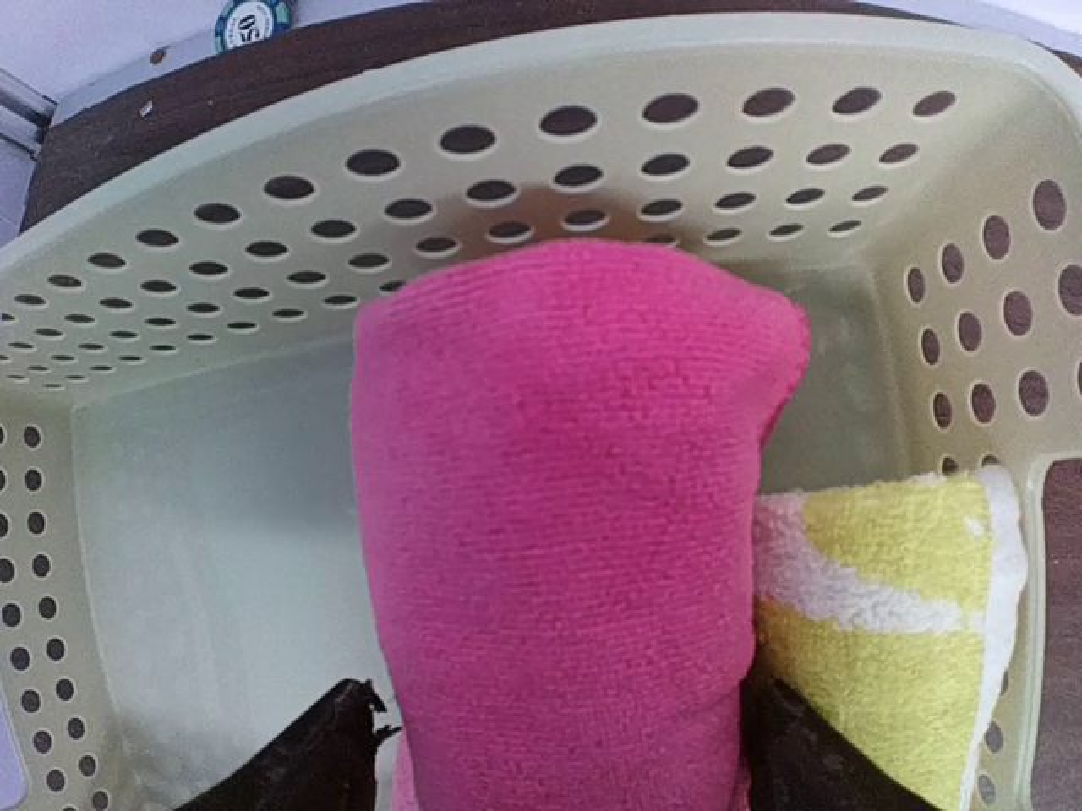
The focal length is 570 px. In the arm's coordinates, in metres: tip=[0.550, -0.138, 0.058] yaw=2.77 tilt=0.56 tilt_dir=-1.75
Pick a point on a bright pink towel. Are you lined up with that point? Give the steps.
Bright pink towel: at (568, 404)
Spot straight below the gripper: (561, 716)
Offset right in the picture ~ 0.005 m
Offset up in the picture ~ 0.051 m
Picture right, in the arm's axes = (cos(yaw), sin(yaw)) = (cos(2.77), sin(2.77)) = (-0.932, 0.363)
Picture up, in the arm's axes = (-sin(yaw), cos(yaw)) = (-0.363, -0.932)
Move = offset right * picture right + offset up * picture up = 0.005 * (-0.932, 0.363) + 0.051 * (-0.363, -0.932) = (-0.023, -0.046) m
Goal = tip + move = (0.550, -0.138) + (-0.023, -0.046) = (0.527, -0.184) m
Distance to move = sqrt((-0.023)**2 + (-0.046)**2) = 0.051 m
Lined up (within 0.02 m)? 0.051 >= 0.02, so no
